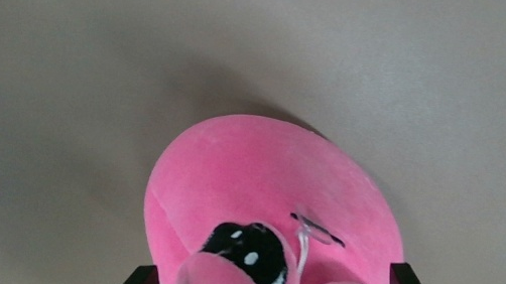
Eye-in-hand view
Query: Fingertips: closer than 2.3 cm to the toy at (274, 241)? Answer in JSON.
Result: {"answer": true}
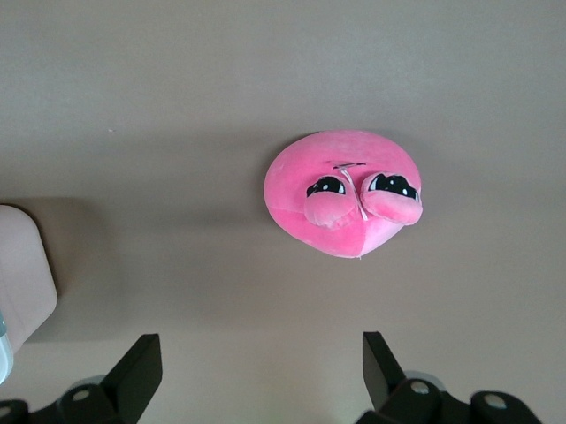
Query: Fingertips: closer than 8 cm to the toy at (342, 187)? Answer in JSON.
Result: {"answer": false}
